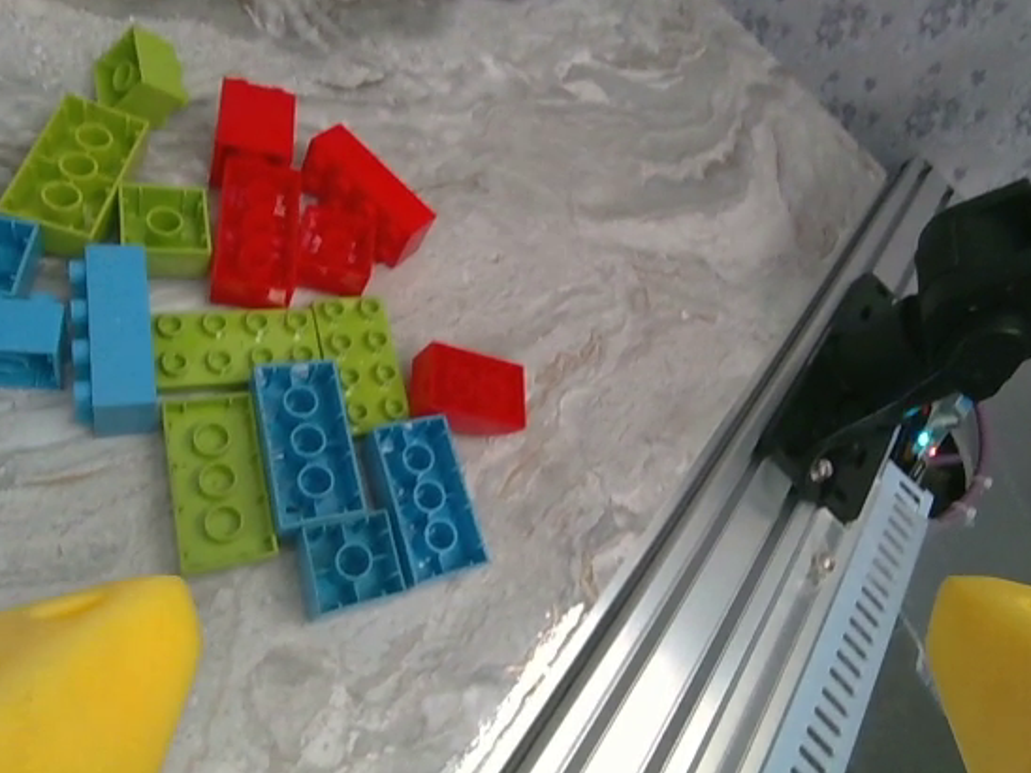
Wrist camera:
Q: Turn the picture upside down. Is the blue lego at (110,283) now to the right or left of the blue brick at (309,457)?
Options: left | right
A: right
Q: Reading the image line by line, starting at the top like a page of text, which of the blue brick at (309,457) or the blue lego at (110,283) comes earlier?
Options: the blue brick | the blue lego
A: the blue lego
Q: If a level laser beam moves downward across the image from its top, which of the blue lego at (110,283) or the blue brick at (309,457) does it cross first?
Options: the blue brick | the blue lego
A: the blue lego
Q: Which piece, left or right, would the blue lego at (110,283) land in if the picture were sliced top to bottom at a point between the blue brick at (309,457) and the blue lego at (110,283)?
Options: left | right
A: left
